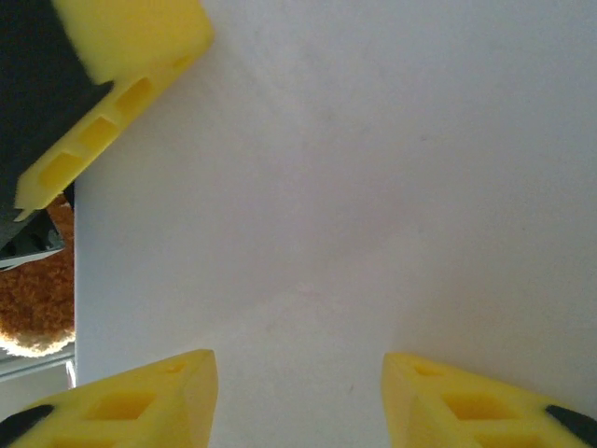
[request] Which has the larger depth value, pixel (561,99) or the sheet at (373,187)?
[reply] The sheet at (373,187) is more distant.
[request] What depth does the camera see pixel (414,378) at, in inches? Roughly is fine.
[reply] I'd estimate 3 in.
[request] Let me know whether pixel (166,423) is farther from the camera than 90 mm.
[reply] No.
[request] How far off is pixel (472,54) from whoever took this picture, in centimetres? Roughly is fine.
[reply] Depth: 7 cm.
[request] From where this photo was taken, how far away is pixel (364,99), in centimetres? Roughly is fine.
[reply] Roughly 10 cm from the viewpoint.
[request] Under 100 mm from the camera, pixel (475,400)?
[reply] Yes.
